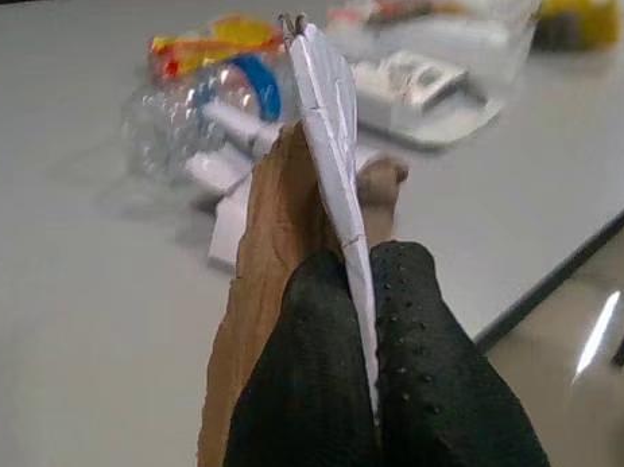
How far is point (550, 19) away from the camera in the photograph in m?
0.540

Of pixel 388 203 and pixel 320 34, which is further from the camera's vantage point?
pixel 388 203

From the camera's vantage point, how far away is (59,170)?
0.316 m

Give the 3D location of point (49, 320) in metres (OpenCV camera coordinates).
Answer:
(-0.103, 0.034, 0.214)

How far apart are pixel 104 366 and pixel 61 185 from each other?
0.476ft

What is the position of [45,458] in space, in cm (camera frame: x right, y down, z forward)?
(-8.1, 6.8, 16.5)

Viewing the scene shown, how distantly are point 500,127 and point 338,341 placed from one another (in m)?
0.384

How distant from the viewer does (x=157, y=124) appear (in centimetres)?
29.8

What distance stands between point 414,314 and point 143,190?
25.7cm

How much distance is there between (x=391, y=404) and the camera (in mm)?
62

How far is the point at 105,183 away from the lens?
12.06 inches

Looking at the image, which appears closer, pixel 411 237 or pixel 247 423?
pixel 247 423

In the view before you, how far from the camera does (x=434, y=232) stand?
284 millimetres

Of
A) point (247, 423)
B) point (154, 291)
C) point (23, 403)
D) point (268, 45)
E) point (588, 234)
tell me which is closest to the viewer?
point (247, 423)

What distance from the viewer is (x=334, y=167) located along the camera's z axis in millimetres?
93

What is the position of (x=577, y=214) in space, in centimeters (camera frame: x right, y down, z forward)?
(14.9, -1.0, 31.0)

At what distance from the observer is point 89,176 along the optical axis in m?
0.311

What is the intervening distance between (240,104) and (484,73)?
0.258 meters

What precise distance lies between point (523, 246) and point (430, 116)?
143 millimetres

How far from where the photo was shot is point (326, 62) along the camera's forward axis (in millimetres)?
116

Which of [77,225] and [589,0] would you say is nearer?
[77,225]

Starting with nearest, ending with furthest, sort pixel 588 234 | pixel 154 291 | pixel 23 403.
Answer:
1. pixel 23 403
2. pixel 154 291
3. pixel 588 234
